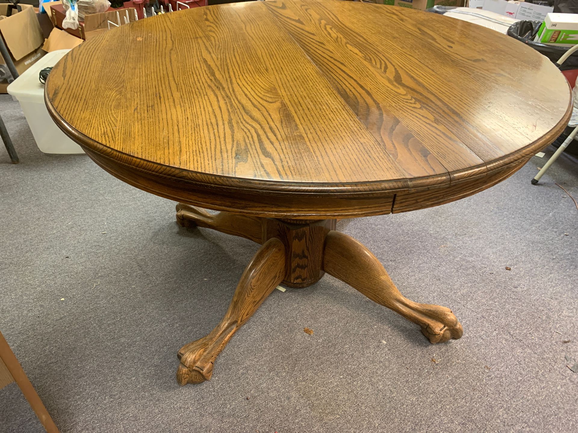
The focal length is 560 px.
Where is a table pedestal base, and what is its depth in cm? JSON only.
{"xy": [297, 270], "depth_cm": 177.4}
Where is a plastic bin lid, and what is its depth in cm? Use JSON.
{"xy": [32, 80], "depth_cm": 235.7}
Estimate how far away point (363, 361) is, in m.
1.648
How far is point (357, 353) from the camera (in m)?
1.665
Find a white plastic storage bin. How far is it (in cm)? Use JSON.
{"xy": [38, 108], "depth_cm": 232.8}
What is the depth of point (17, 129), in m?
2.615
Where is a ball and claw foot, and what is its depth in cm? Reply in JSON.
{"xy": [196, 362], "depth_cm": 157.1}
